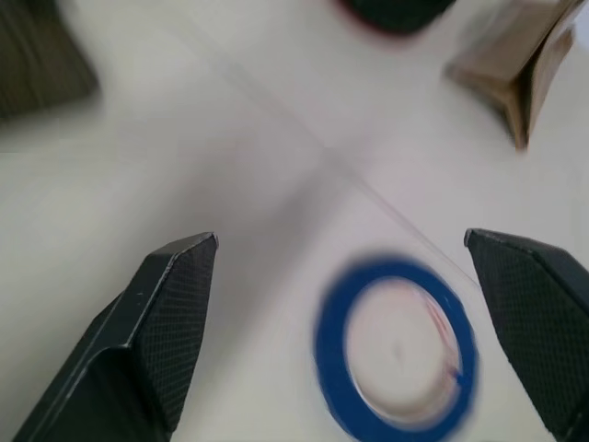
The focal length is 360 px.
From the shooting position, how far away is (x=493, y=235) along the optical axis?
0.092 meters

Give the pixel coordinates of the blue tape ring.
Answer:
[396, 346]

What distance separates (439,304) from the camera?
26.8 cm

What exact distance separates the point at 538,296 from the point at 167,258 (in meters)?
0.074

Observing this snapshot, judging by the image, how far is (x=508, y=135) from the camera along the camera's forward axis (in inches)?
15.39

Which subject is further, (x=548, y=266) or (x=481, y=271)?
(x=481, y=271)

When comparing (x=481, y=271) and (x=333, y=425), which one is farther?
(x=333, y=425)

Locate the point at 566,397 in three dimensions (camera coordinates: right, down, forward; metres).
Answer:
(0.049, 0.031, 0.064)

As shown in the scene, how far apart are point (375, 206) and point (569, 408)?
0.735ft

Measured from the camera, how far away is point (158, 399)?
6.3 centimetres

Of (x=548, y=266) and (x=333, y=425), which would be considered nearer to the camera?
(x=548, y=266)

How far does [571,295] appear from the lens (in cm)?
6.2

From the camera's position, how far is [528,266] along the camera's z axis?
0.242 feet

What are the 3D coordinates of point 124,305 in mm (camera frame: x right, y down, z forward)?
(-29, 15, 63)

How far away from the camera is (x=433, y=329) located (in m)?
0.258

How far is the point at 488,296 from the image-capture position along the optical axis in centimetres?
9.2

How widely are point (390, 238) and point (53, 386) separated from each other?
0.819 feet
